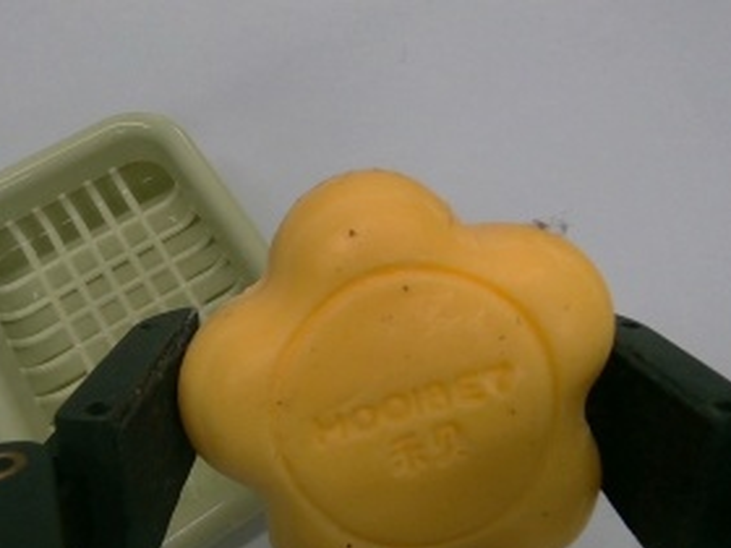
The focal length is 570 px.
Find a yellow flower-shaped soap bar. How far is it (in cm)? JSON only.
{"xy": [392, 371], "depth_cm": 7.0}
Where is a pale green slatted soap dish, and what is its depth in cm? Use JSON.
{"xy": [100, 238], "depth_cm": 17.8}
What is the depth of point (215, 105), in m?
0.215
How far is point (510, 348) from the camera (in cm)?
7.0
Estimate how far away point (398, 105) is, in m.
0.217
